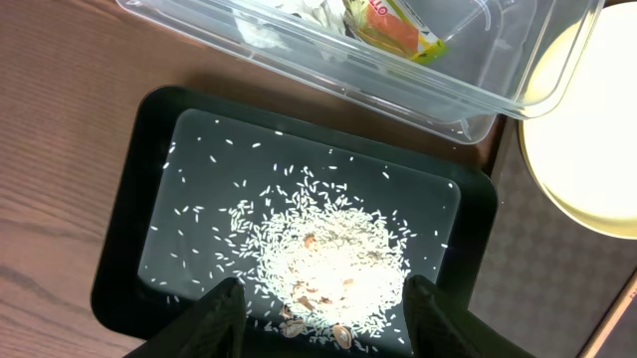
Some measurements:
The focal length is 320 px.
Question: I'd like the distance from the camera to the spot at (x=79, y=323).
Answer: That's 276 millimeters.

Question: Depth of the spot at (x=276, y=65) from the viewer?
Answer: 264 millimeters from the camera.

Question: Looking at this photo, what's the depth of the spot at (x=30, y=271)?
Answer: The spot at (x=30, y=271) sits about 275 millimeters away.

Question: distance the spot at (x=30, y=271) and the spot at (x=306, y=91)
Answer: Roughly 282 millimeters.

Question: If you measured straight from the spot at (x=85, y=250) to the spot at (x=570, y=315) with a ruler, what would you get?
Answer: ~420 millimeters

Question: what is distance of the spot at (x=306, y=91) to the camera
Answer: Maybe 269 millimeters.

